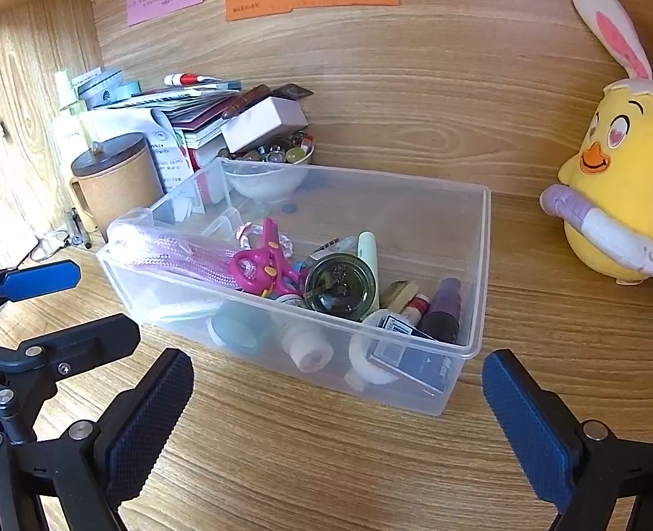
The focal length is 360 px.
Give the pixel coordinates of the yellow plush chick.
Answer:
(636, 194)

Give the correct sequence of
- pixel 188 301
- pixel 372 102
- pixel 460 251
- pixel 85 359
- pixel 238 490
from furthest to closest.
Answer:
pixel 372 102, pixel 460 251, pixel 188 301, pixel 238 490, pixel 85 359

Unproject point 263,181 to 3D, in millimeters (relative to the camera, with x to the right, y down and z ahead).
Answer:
(-62, -81, 344)

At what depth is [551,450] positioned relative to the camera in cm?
6.0

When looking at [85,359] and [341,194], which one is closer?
[85,359]

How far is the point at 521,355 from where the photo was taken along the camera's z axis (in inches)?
8.67

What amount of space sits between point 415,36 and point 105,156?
335 mm

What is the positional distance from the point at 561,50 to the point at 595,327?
266 mm

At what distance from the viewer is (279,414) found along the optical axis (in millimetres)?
211

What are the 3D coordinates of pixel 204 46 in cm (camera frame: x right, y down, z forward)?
(-16.1, -28.2, 38.7)

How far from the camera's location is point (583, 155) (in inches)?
9.70

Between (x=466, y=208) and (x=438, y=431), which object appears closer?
(x=438, y=431)

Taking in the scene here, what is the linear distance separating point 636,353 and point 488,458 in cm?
15.3

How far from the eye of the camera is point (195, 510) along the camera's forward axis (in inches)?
6.36

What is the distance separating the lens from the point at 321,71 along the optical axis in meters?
0.368

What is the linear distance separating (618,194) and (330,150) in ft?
1.054

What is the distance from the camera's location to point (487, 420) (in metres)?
0.189

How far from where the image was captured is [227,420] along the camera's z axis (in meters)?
0.210
